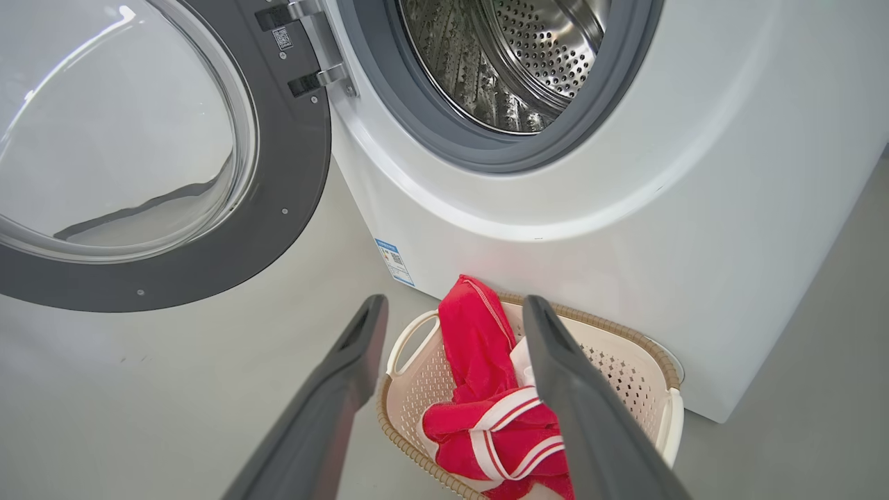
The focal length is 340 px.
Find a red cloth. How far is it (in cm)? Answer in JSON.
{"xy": [474, 424], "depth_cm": 37.4}
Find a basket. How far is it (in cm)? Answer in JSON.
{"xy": [628, 356], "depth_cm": 39.0}
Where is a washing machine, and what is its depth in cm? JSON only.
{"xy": [606, 153], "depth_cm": 30.3}
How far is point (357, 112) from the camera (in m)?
0.498
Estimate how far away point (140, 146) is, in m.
0.370
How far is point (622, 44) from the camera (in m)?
0.240
